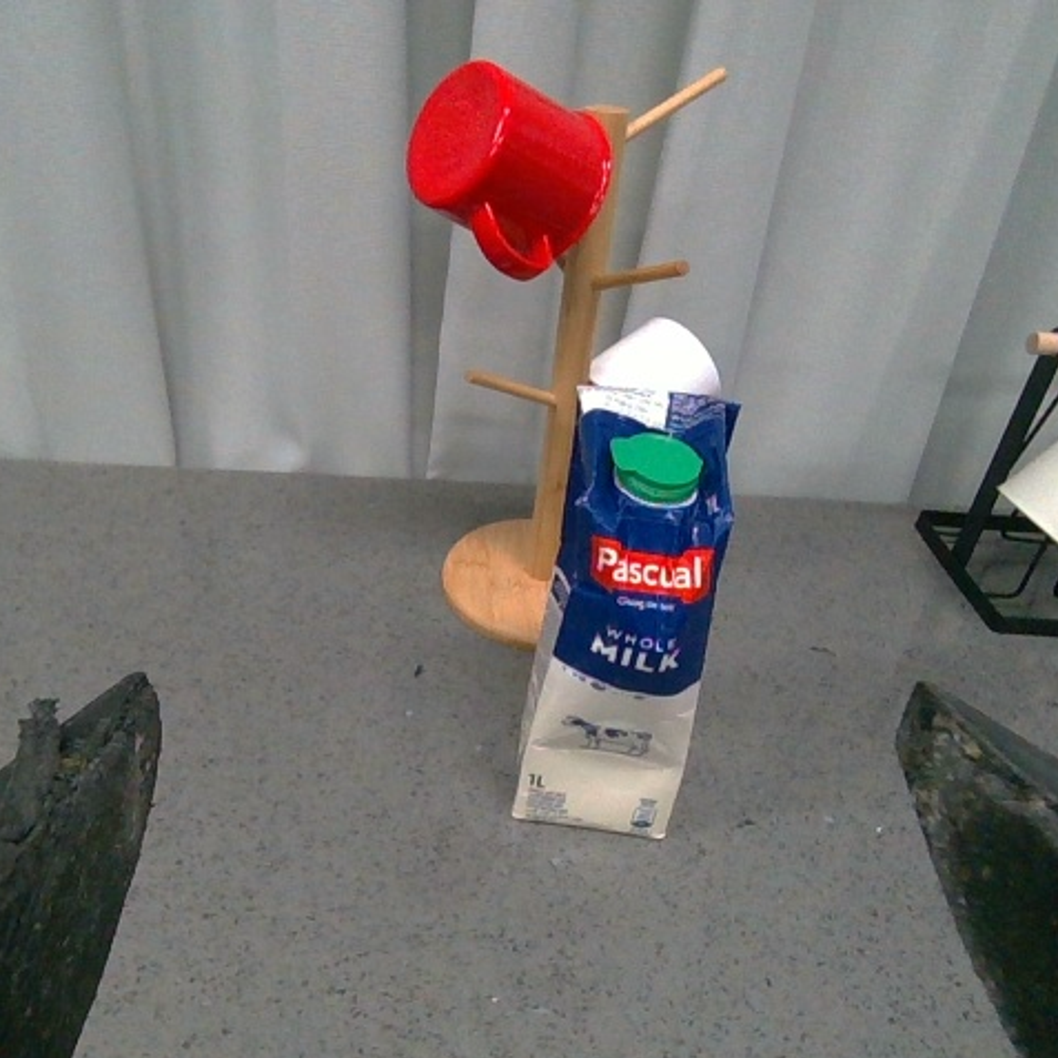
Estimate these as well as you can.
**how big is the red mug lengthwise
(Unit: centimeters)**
9.2 centimeters

